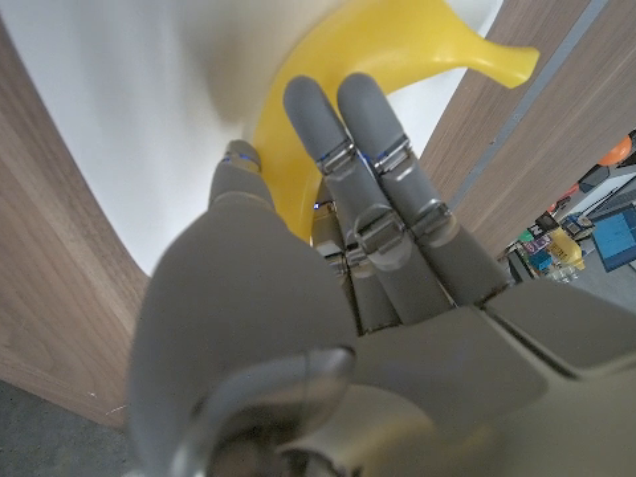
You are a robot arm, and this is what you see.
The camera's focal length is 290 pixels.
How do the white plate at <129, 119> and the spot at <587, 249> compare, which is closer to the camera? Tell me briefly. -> That would be the white plate at <129, 119>.
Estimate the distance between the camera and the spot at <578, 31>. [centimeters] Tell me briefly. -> Maybe 22.4 cm.
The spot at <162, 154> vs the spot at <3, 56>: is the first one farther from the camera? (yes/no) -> Yes.
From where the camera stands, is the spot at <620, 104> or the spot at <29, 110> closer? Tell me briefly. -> The spot at <29, 110>, it seems.
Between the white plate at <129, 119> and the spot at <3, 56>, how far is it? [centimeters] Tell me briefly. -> 4.3 cm
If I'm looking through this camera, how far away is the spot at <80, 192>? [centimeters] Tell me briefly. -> I'd say 16.2 cm.
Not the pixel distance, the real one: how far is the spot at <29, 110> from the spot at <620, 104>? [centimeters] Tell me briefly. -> About 50.9 cm, straight-line.
